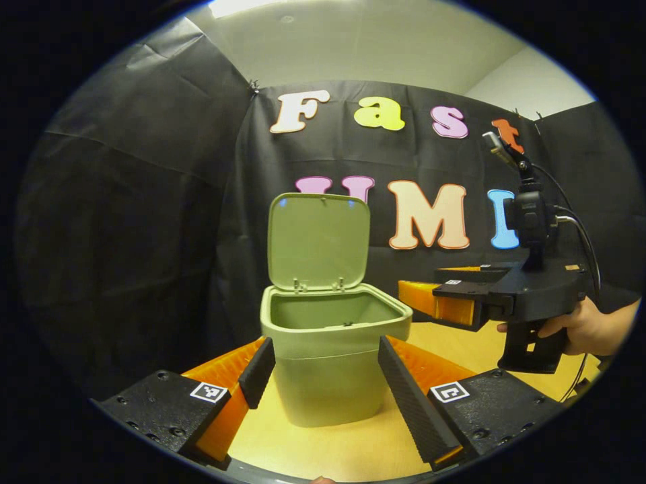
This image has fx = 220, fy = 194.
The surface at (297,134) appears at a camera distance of 31.8 inches.
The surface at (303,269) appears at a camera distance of 15.0 inches.
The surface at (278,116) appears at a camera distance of 32.2 inches.
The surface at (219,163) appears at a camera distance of 28.4 inches.
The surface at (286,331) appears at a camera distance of 8.0 inches.
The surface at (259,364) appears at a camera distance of 4.1 inches.
